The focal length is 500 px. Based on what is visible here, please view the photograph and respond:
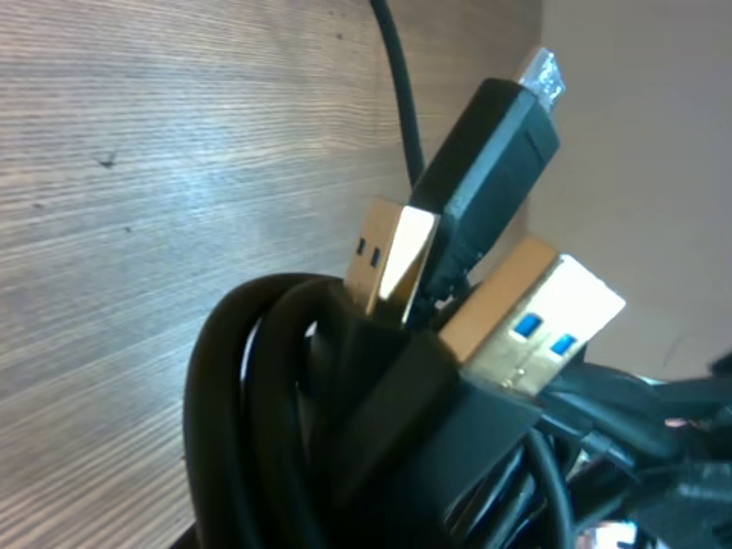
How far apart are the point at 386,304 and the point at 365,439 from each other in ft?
0.09

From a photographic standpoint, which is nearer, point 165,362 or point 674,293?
point 165,362

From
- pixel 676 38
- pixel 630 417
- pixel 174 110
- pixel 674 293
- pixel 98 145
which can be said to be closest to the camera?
pixel 630 417

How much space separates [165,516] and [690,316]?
0.77 m

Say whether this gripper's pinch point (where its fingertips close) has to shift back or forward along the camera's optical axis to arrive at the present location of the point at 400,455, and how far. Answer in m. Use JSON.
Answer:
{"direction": "back", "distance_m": 0.021}

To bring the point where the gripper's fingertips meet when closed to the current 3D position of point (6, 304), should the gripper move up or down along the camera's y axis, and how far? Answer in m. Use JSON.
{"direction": "up", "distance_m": 0.021}

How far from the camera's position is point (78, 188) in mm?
216

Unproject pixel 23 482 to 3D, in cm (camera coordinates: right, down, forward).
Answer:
(-15.9, 9.7, 21.5)

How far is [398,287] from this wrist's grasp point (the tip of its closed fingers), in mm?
35

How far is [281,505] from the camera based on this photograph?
64 mm

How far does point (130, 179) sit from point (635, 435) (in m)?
0.23

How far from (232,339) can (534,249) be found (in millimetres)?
52

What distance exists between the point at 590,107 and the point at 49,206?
29.71 inches

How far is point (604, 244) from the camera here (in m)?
0.80

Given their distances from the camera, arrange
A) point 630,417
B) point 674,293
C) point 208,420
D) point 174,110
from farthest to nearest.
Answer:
point 674,293 > point 174,110 > point 630,417 > point 208,420

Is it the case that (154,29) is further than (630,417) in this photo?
Yes

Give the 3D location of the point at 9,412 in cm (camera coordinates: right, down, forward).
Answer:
(-15.8, 6.2, 20.5)

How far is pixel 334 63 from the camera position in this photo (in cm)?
36.0

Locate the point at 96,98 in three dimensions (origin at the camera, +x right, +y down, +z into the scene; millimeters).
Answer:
(-124, -81, 217)

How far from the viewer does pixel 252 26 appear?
0.948ft

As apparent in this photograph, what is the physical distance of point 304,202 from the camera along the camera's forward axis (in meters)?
0.36

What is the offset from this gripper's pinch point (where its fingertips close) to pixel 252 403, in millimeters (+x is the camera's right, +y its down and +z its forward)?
(-8, -14, -21)

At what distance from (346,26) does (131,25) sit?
0.18 m

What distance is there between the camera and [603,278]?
81.2cm

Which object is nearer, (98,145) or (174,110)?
(98,145)

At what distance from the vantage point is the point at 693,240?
29.09 inches

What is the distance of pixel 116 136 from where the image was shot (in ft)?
0.75
